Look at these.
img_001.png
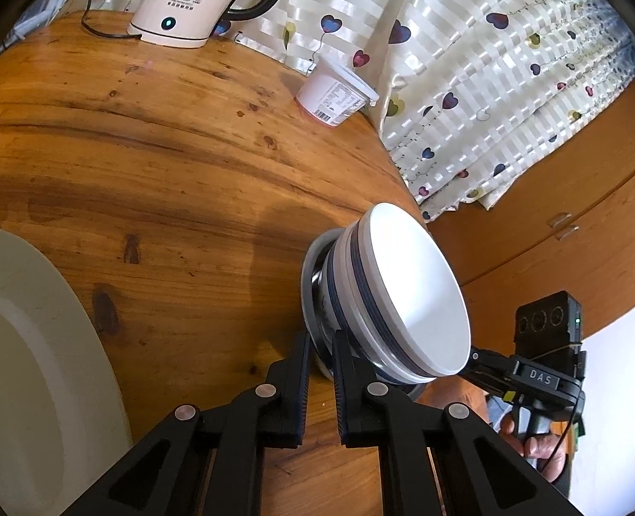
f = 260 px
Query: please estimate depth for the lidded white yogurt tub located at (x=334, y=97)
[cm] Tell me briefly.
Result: About 33.3 cm.
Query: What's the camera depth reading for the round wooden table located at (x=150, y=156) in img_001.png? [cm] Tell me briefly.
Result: Its depth is about 15.3 cm.
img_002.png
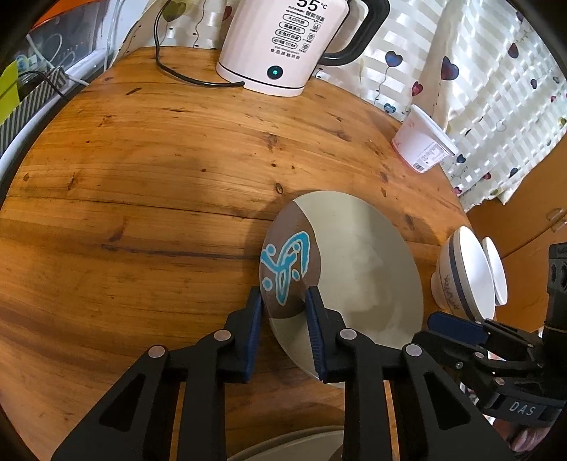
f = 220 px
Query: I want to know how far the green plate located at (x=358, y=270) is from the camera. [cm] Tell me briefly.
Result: About 16.1 cm.
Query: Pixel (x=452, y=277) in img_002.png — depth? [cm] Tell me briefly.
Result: Looks like 15.3 cm.
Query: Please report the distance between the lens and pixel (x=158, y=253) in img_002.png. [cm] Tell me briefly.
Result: Roughly 11.8 cm from the viewpoint.
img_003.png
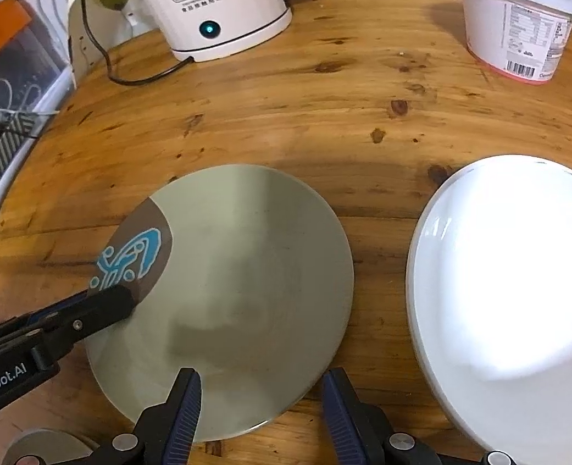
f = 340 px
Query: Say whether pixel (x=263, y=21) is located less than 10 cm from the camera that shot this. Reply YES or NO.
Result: NO
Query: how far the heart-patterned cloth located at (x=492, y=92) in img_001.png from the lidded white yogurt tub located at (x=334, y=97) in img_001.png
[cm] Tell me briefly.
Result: That's roughly 67.7 cm.
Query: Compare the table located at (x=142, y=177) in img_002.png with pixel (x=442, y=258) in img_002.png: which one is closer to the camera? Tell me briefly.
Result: The table located at (x=142, y=177) in img_002.png.
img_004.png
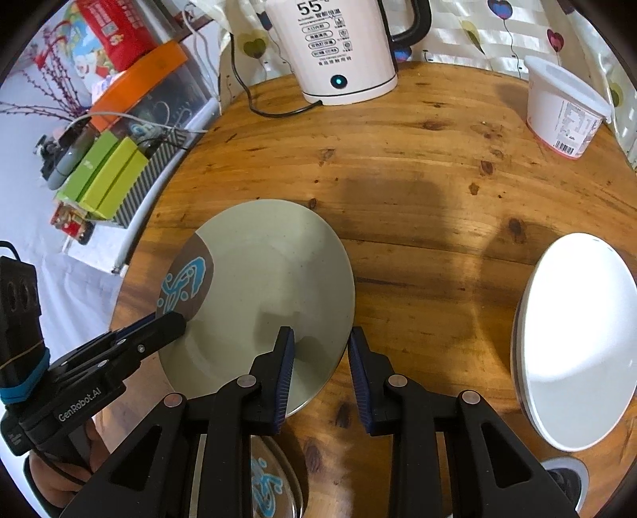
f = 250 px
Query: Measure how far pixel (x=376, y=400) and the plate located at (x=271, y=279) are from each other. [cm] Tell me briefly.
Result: It comes to 9.9 cm.
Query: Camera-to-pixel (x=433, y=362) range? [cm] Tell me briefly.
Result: Around 13.2 cm.
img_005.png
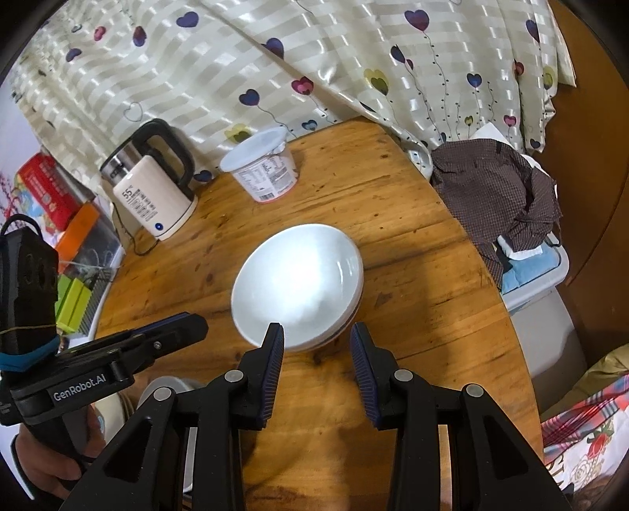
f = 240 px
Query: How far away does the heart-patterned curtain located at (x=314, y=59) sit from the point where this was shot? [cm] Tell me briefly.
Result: About 32.1 cm.
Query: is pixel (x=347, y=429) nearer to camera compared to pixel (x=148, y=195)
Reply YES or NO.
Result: YES
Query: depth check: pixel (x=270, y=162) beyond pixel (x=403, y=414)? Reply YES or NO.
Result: YES
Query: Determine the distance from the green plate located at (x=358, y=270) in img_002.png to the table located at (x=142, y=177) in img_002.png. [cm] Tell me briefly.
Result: Close to 18.0 cm.
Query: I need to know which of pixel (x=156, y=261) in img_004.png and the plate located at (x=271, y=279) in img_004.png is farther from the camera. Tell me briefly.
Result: That would be pixel (x=156, y=261) in img_004.png.
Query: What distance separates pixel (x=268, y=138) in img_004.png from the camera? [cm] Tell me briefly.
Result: That's 27.8 cm.
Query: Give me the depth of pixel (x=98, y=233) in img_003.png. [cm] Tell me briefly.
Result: That's 22.5 cm.
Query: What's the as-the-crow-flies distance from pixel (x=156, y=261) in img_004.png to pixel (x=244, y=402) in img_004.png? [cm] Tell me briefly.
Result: About 26.2 cm.
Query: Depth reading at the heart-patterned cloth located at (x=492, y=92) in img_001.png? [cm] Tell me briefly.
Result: The camera is 58.5 cm from the heart-patterned cloth located at (x=492, y=92) in img_001.png.
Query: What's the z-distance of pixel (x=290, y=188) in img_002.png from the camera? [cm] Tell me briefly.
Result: Somewhere near 18.2 cm.
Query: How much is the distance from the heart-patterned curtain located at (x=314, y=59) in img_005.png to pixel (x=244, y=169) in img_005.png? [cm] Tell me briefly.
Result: My estimate is 26.0 cm.
